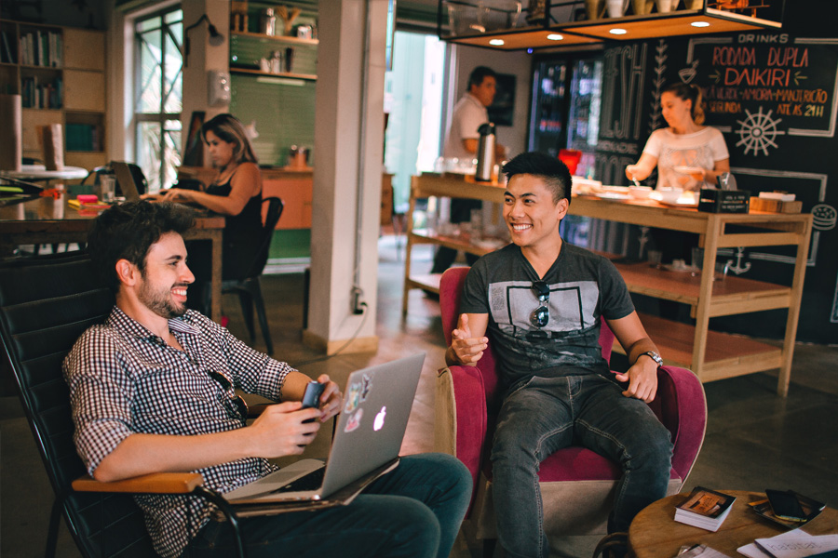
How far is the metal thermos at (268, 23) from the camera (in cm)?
668.0
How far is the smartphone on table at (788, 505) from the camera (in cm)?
175.2
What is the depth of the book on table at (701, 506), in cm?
173.6
